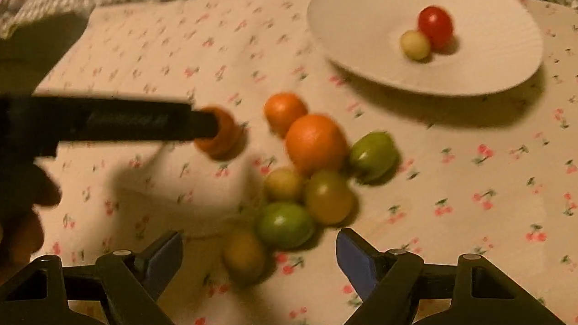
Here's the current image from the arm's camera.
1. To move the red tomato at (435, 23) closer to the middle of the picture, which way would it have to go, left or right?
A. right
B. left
B
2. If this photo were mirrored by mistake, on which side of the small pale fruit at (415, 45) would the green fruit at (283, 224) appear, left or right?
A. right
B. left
A
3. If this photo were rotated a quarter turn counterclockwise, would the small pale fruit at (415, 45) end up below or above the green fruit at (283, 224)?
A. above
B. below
A
